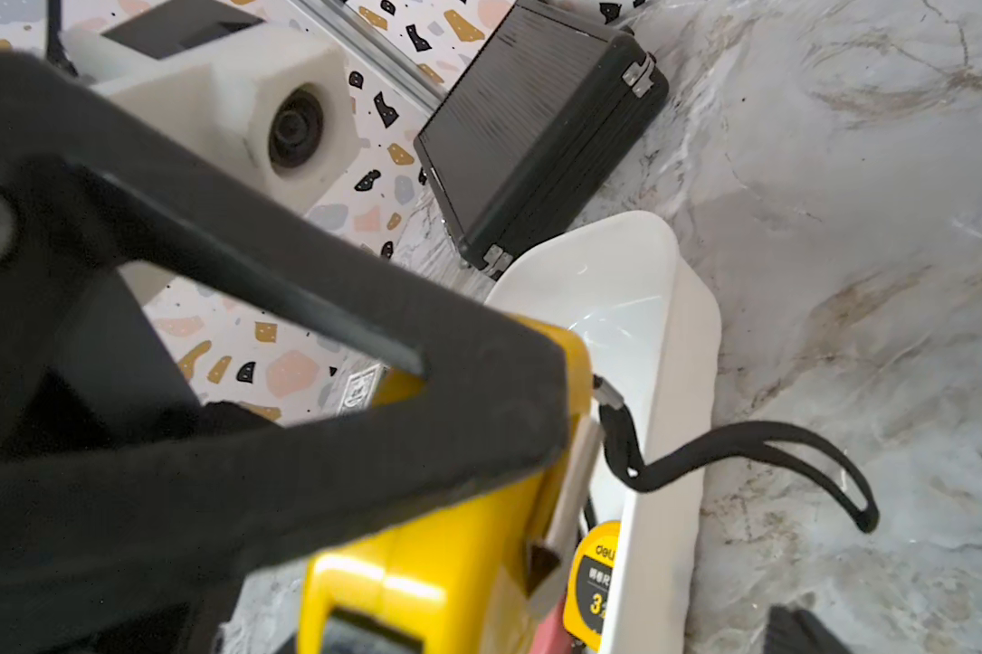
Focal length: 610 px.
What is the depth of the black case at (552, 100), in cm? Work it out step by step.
Real size ≈ 19.6 cm
Edges: (449, 233), (609, 28)
Size in pixels = √((609 - 449)² + (233 - 28)²) = 260 px
Depth = focal length × real size / size in pixels = 610 × 19.6 / 260 = 46.0 cm
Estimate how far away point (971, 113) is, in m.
0.290
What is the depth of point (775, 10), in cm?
43.7
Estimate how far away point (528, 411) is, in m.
0.066
